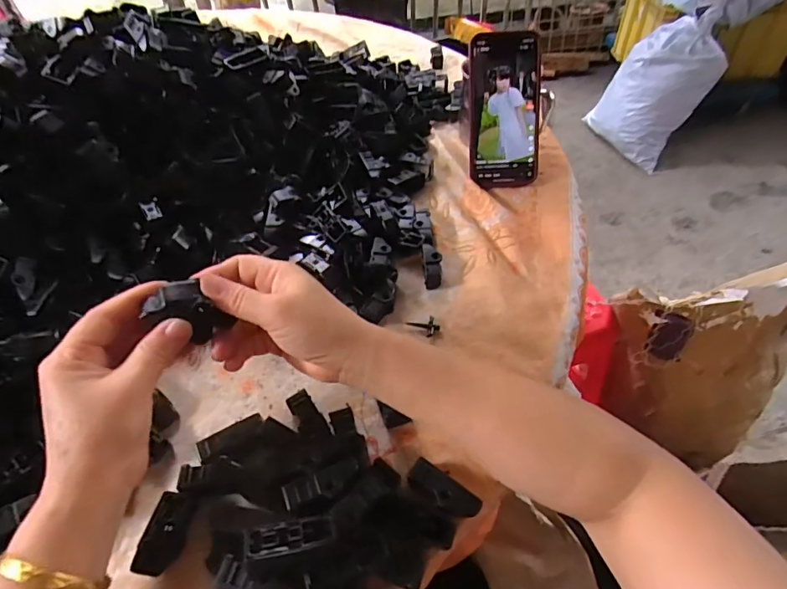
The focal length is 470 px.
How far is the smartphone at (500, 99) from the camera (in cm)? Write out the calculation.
Edge pixels: (503, 30), (506, 186)
True size across the view ~ 16.9 cm
Size in the image = sqrt((506 - 503)**2 + (186 - 30)**2) = 156 px
Distance = focal length * true size / size in the image = 470 * 16.9 / 156 = 50.9 cm
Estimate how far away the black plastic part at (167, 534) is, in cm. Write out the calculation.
Edge pixels: (186, 492), (146, 575)
True size across the view ~ 6.0 cm
Size in the image = sqrt((186 - 146)**2 + (575 - 492)**2) = 92 px
Distance = focal length * true size / size in the image = 470 * 6.0 / 92 = 30.7 cm
